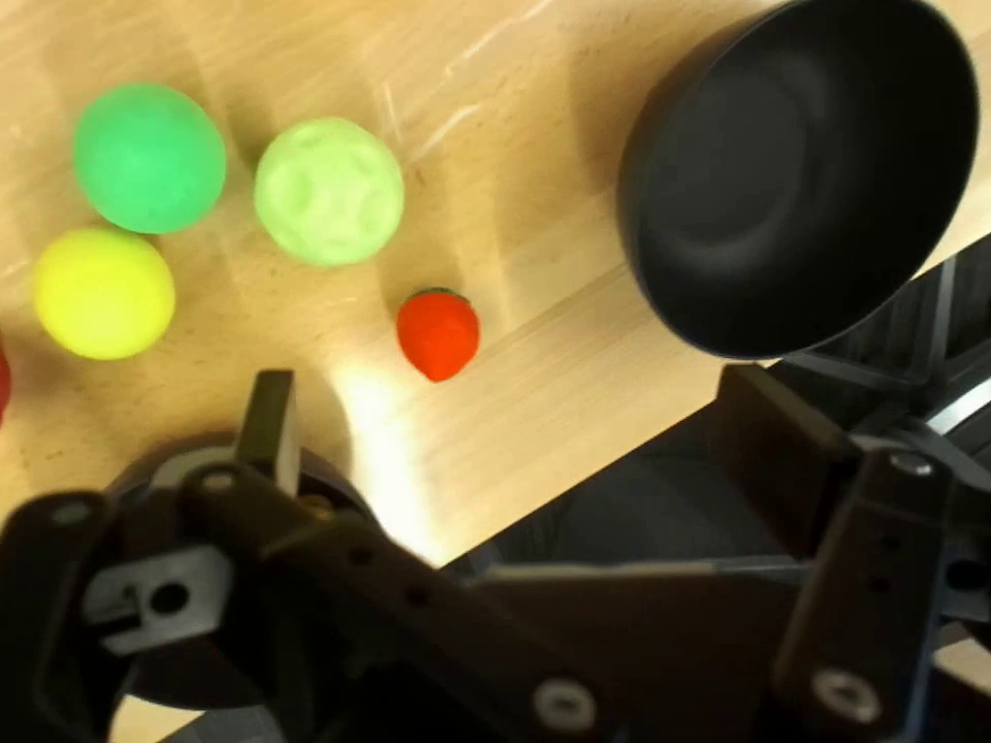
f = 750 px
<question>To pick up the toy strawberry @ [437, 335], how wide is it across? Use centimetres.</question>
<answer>I'd say 4.1 centimetres.</answer>
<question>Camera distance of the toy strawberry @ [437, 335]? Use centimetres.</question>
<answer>Looks like 37.4 centimetres.</answer>
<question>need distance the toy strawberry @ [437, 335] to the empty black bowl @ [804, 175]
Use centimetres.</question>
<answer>About 21.3 centimetres, straight-line.</answer>
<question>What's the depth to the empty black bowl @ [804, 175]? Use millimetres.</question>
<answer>About 396 millimetres from the camera.</answer>
